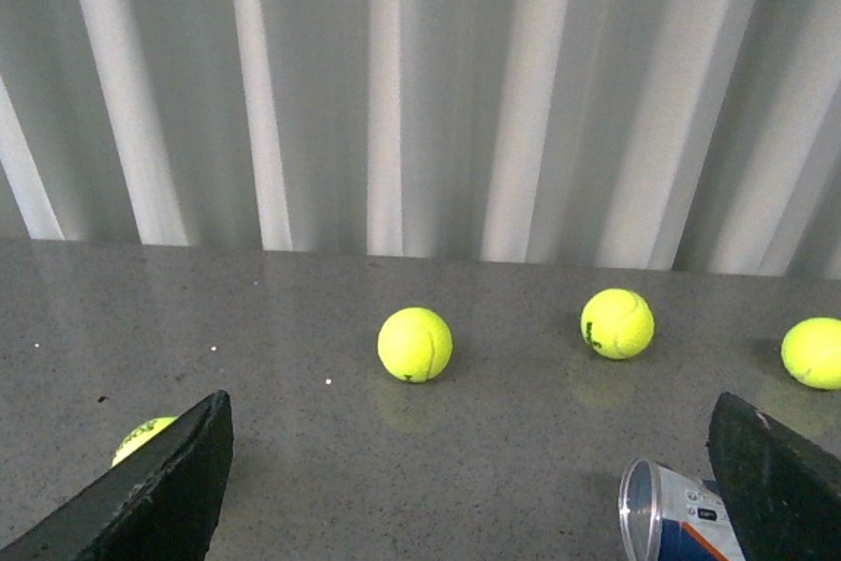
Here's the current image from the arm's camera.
(1) How much should the claw move across and up or down to aim at the can near (679,535)?
Solution: right: 14.8 centimetres; down: 22.4 centimetres
(2) Is the can near (679,535) still farther away than 30 centimetres along the line the tool tip is pointing? Yes or no?
Solution: no
